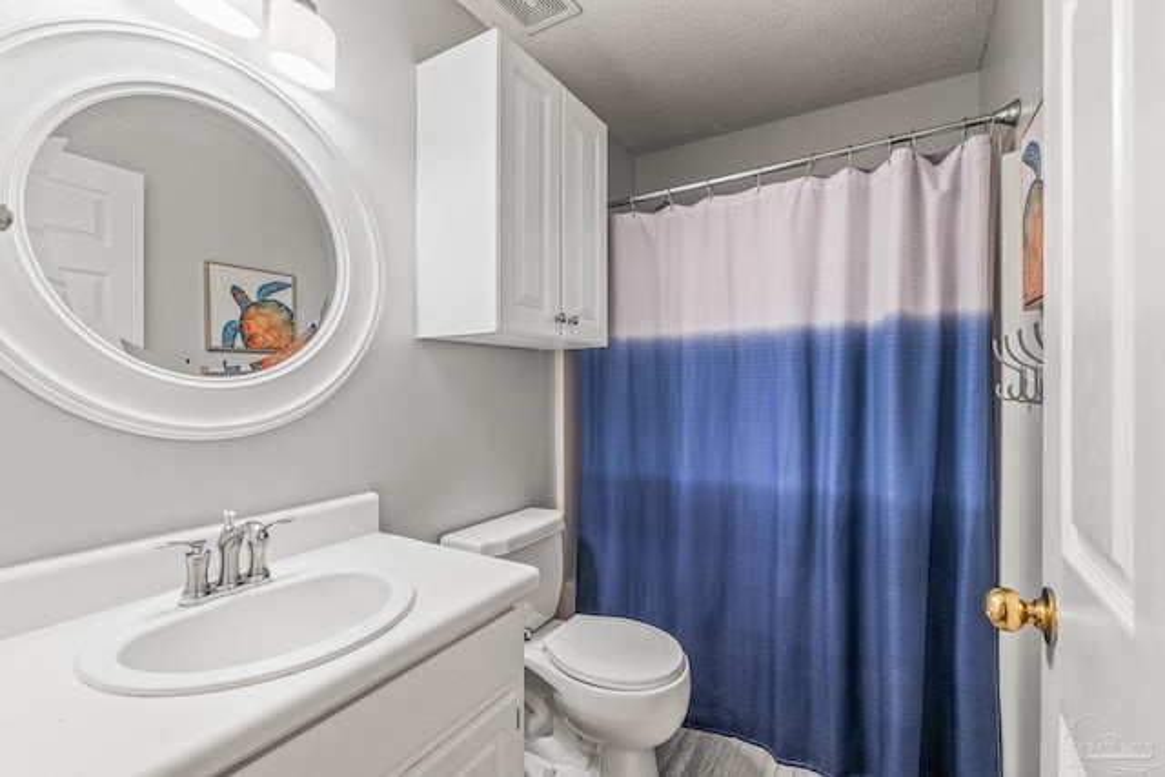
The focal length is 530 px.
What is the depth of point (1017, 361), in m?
1.24
